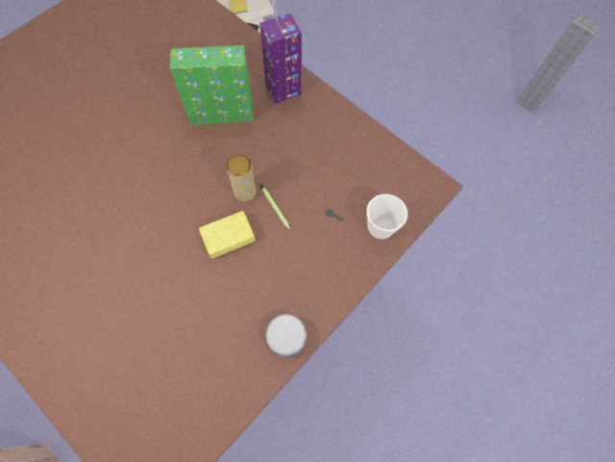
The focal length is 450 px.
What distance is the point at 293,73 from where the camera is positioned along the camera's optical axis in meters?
1.131

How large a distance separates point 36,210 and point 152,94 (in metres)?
0.412

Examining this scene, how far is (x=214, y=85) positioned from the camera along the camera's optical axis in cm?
104.6

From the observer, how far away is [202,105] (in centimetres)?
110.9

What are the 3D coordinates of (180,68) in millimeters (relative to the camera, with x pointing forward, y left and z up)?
(990, 279, 355)

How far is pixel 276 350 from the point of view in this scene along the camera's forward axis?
932 mm

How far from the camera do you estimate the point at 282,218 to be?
107.3cm

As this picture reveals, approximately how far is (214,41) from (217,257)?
0.649 m

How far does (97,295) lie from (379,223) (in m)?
0.661

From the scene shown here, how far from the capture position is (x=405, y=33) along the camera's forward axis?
2.410m

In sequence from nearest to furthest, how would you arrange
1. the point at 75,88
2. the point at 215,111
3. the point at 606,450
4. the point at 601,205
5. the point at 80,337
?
the point at 80,337 < the point at 215,111 < the point at 75,88 < the point at 606,450 < the point at 601,205

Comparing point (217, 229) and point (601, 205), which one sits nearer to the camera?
point (217, 229)

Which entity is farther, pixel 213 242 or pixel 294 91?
pixel 294 91

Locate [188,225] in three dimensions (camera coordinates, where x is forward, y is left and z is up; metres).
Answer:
(1.070, 0.281, 0.013)

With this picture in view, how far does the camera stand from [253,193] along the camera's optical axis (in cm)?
108.0

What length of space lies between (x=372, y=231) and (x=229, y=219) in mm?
330

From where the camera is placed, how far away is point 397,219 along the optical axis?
1051mm
